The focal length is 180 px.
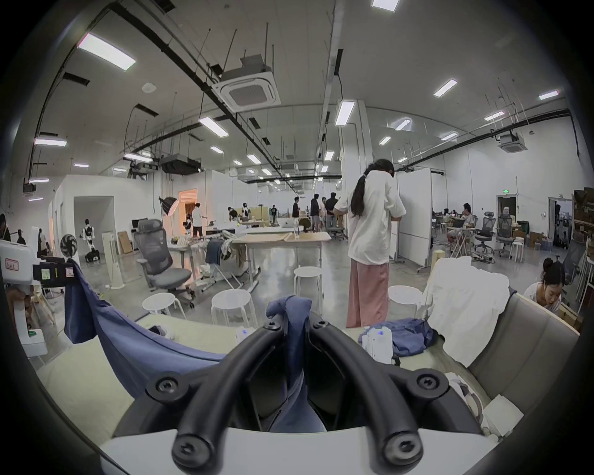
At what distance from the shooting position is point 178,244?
7.236 feet

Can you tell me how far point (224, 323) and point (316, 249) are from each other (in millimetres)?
3544

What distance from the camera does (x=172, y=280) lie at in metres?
1.605

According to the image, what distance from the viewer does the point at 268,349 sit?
0.069 metres

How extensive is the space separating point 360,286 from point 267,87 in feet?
10.621

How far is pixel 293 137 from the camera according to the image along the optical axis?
21.992ft

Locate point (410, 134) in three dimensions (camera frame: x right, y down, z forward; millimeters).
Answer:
(4695, -4287, 5518)

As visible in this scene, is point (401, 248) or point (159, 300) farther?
point (401, 248)

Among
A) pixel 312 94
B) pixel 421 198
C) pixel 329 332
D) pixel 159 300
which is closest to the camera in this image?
pixel 329 332

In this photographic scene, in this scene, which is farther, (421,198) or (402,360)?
(421,198)

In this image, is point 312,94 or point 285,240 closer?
point 285,240

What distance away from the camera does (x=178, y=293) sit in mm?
1999

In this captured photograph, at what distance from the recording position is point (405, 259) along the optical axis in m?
3.280

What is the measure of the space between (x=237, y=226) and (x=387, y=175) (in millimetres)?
2503

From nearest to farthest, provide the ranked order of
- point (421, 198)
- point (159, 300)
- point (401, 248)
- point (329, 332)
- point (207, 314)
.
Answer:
point (329, 332), point (159, 300), point (207, 314), point (421, 198), point (401, 248)

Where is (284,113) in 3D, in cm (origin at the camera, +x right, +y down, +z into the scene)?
(-47.1, -463.4, 547.9)

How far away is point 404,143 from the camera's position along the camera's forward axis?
610.7 centimetres

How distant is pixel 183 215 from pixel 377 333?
7.850 meters

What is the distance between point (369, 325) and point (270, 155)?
26.513 ft

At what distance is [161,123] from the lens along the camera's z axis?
13.644 feet

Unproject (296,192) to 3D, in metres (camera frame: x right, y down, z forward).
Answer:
(-0.024, -1.855, 7.086)

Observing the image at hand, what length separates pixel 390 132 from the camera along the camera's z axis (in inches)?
220.00

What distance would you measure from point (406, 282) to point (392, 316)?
1283 millimetres
